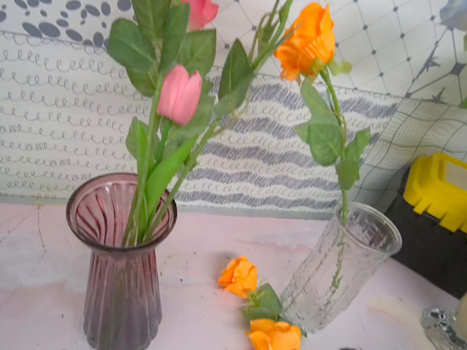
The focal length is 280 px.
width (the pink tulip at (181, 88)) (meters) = 0.032
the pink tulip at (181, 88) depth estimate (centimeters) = 22.8
